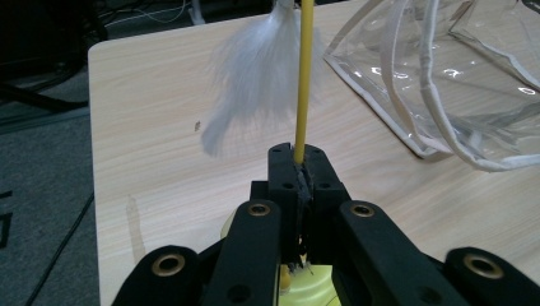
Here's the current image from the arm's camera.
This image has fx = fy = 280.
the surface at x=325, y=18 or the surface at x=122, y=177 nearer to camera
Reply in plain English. That would be the surface at x=122, y=177.
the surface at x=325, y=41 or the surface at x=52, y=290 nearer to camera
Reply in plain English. That would be the surface at x=325, y=41.
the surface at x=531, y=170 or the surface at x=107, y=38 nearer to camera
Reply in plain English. That would be the surface at x=531, y=170.
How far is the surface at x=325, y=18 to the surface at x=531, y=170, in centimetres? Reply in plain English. About 36.6cm.
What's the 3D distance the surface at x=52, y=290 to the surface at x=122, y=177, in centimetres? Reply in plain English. Roughly 76.8cm in a straight line.
